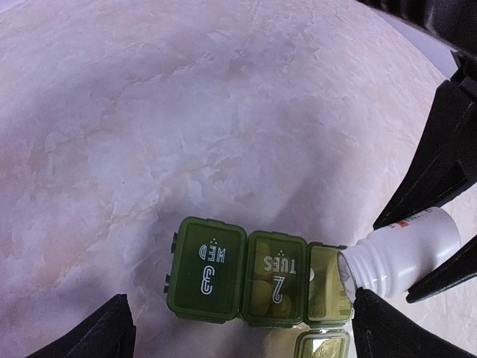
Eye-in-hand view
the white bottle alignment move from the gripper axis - right: 6.5 centimeters / up: 2.2 centimeters
